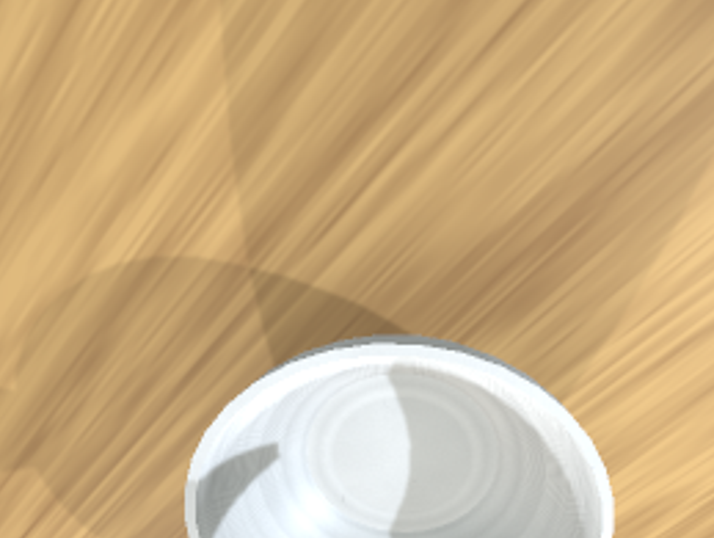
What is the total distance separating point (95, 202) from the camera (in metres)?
0.192

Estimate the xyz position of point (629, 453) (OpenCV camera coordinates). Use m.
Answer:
(0.091, 0.061, 0.198)

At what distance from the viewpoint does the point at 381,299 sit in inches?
7.54

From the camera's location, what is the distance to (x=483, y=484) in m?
0.202

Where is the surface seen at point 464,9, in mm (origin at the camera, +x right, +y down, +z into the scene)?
(27, -58, 168)

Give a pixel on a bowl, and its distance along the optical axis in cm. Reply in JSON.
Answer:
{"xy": [398, 503], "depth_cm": 20.9}

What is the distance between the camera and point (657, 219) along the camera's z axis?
17.6 cm

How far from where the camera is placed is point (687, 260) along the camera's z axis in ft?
0.586

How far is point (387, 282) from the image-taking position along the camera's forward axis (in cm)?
19.0

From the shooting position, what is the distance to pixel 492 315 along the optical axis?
0.189m

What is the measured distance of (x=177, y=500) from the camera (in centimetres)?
22.3
